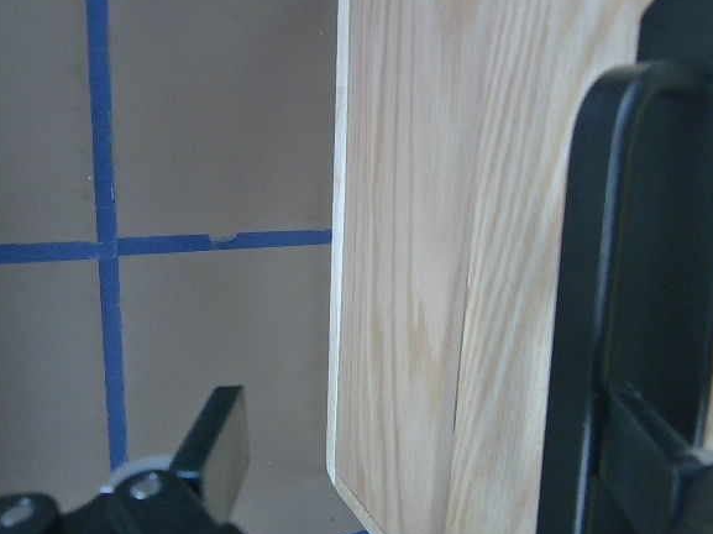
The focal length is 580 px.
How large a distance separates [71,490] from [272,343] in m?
0.141

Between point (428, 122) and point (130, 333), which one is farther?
point (130, 333)

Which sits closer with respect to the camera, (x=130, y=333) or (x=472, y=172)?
(x=472, y=172)

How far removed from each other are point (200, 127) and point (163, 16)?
2.30 inches

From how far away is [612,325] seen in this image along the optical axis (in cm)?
13.4

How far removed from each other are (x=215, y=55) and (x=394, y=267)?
152mm

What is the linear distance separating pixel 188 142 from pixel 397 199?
0.123 m

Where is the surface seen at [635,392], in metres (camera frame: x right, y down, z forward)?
(0.065, 0.029, 0.132)

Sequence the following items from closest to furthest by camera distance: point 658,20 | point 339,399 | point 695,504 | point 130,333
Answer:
point 695,504 → point 658,20 → point 130,333 → point 339,399

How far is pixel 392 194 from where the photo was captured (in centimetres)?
29.4

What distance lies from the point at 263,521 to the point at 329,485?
0.166ft

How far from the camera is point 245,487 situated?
39.1cm

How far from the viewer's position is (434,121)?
25.2 cm

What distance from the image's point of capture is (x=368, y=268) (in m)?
0.326

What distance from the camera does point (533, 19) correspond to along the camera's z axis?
19.1 centimetres

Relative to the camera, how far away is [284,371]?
0.382 m

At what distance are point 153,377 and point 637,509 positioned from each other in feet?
0.949

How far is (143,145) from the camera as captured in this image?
313mm

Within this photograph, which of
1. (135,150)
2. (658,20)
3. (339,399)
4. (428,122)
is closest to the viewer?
(658,20)

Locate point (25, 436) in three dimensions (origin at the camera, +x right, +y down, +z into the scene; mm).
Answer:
(-181, 93, 323)

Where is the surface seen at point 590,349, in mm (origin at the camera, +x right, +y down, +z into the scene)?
(55, 19, 135)

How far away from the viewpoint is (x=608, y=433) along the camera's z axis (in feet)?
0.434

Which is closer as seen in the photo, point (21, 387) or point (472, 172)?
point (472, 172)
